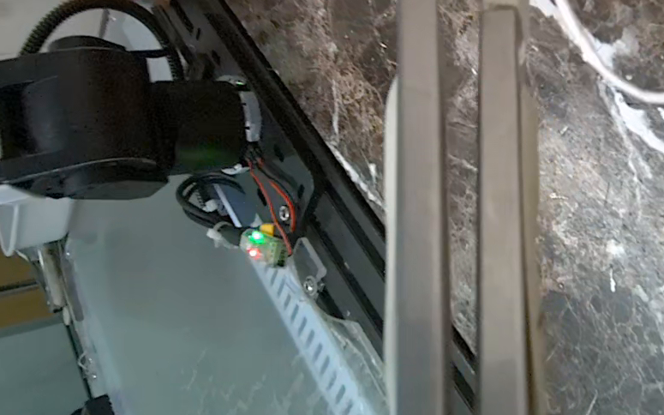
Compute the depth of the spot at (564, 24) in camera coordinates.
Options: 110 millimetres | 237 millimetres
237 millimetres
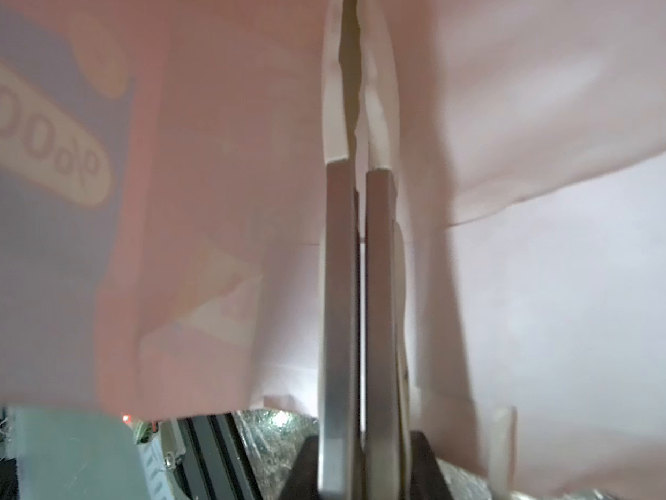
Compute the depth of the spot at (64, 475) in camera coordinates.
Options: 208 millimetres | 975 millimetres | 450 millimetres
450 millimetres
